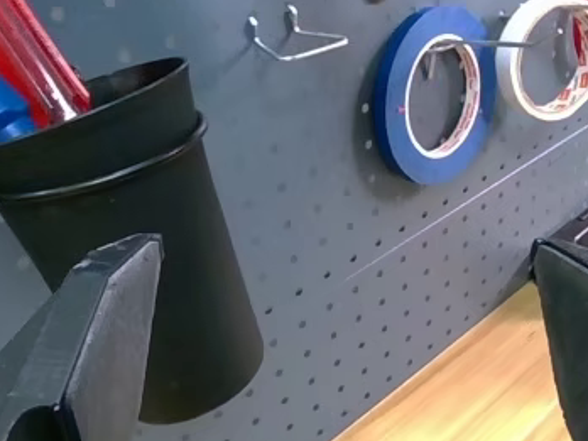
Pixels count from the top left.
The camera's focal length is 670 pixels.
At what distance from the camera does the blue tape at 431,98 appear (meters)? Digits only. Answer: 0.450
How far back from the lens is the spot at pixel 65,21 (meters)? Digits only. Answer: 0.278
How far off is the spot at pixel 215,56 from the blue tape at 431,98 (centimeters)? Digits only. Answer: 17.8
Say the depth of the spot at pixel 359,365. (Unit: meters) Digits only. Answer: 0.479
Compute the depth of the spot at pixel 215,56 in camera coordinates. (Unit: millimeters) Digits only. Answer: 331
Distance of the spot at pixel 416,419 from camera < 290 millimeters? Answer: no
